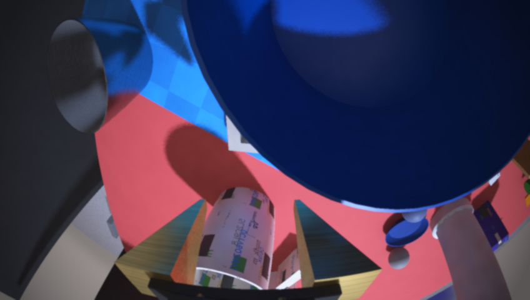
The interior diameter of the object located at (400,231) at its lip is 77 mm.
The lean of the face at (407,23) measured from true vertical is 90 degrees.
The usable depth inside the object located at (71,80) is 80 mm.
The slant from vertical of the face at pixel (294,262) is 0 degrees.
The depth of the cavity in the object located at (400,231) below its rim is 12 mm.
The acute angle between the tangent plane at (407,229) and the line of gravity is 90 degrees.
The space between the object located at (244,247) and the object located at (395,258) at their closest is 231 mm.
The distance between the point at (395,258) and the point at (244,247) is 284 mm.
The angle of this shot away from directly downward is 33 degrees.
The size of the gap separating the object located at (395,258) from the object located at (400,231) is 15 mm.
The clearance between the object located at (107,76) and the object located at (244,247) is 156 mm.
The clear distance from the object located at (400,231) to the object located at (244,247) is 179 mm.
